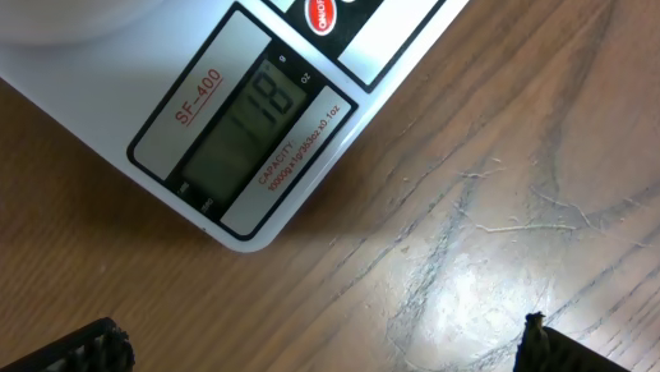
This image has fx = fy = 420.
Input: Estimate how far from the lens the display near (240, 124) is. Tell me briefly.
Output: About 15.2 centimetres.
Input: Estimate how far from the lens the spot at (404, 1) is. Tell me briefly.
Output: About 14.9 centimetres.
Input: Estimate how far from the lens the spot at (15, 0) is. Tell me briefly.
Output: About 13.4 centimetres.
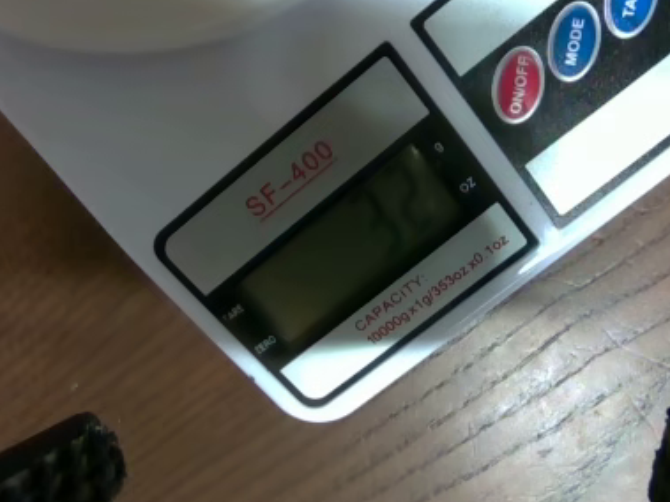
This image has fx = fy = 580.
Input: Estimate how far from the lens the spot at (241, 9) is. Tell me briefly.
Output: About 11.5 centimetres.
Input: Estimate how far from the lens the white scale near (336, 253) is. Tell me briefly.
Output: About 13.0 centimetres.
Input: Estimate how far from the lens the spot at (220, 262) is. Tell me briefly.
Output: About 13.2 centimetres.
